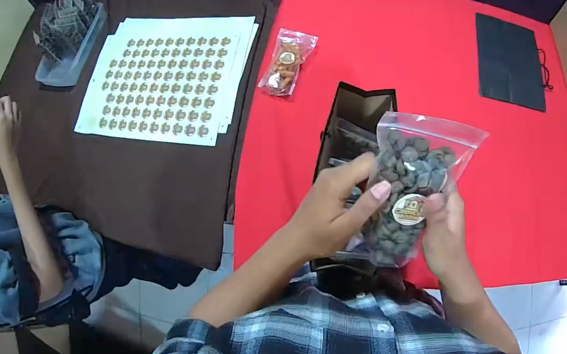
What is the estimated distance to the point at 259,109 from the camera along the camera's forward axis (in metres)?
0.720

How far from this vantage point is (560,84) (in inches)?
24.21

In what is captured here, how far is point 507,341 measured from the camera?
31.2 cm

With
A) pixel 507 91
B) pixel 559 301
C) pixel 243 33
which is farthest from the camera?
pixel 559 301

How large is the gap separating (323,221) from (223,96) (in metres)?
0.582

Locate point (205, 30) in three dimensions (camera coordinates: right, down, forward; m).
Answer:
(-0.249, -0.410, 0.835)

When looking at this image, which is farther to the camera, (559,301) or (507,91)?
(559,301)

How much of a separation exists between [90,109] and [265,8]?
61.2cm

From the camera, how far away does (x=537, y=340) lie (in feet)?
3.756

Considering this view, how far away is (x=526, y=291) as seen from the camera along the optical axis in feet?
3.936

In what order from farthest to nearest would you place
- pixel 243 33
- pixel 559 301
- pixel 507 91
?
pixel 559 301 → pixel 243 33 → pixel 507 91

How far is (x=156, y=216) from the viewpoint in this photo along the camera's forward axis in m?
0.720

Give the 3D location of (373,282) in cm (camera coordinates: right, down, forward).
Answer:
(12.9, 16.3, 44.9)

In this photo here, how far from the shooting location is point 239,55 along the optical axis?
2.634ft

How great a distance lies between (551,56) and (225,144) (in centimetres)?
97.3

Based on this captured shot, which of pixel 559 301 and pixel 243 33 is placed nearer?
pixel 243 33

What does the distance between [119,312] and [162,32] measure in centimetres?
144.5

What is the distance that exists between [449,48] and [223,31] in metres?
0.631

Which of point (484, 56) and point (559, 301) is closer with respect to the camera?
point (484, 56)

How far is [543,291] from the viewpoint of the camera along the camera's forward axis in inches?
46.77

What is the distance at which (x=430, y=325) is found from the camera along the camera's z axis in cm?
29.5

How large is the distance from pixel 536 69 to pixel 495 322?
740 mm

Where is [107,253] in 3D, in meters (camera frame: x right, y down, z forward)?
(-0.472, 0.202, 0.720)
